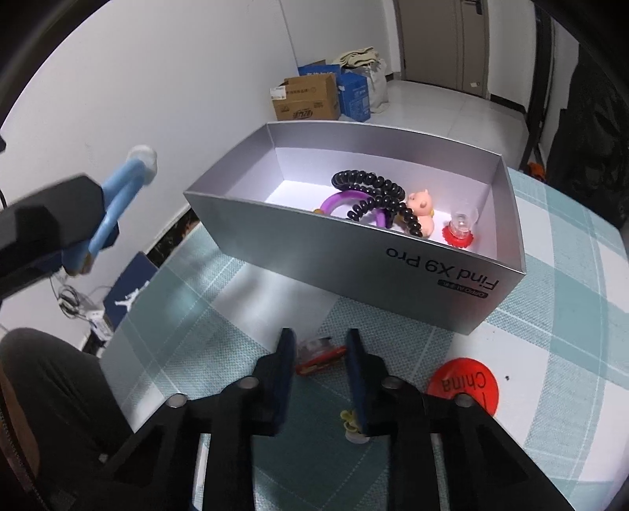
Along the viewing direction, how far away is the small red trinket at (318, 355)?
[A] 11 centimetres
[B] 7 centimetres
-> [A]
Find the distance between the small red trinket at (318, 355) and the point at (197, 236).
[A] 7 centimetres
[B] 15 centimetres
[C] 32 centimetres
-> [B]
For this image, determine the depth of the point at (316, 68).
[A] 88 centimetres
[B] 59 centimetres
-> [A]
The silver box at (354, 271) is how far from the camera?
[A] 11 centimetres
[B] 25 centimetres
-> [A]
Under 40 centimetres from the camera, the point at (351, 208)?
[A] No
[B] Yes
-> [B]
